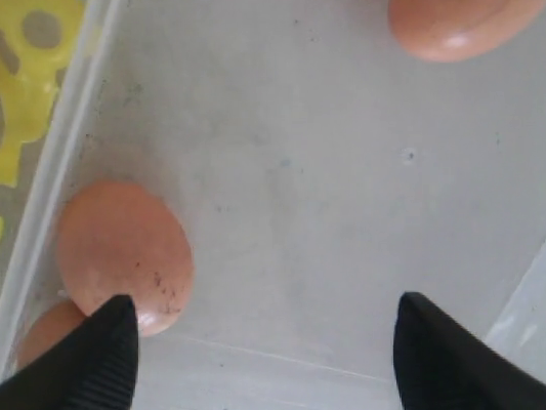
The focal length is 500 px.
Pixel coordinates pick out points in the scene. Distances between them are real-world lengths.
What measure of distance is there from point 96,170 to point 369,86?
0.110m

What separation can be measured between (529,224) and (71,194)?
0.209m

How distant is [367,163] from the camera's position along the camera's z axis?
0.214m

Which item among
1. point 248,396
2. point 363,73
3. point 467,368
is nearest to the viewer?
point 467,368

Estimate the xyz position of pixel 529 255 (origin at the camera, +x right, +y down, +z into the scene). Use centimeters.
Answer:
(12.9, 2.5, 25.7)

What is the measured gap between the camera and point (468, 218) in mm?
238

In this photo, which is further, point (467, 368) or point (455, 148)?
point (455, 148)

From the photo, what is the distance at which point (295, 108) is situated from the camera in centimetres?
19.7

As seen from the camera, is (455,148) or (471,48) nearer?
(471,48)

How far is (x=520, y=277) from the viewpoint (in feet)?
0.856

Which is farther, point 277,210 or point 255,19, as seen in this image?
point 277,210

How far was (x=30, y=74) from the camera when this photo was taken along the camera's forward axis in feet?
0.446

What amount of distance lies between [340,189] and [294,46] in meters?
0.063

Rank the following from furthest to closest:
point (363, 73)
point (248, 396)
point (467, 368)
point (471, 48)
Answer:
point (248, 396)
point (363, 73)
point (471, 48)
point (467, 368)

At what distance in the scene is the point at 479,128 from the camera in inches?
8.67

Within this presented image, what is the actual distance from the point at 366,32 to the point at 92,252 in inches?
4.99

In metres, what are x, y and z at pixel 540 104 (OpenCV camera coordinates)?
(0.117, -0.044, 0.222)

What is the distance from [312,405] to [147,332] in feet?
0.408

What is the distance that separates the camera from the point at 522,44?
209 mm

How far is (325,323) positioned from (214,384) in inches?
2.37

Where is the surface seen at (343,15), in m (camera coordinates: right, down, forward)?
(0.026, -0.070, 0.187)

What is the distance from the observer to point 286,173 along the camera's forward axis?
8.19 inches

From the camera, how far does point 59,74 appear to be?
137 millimetres
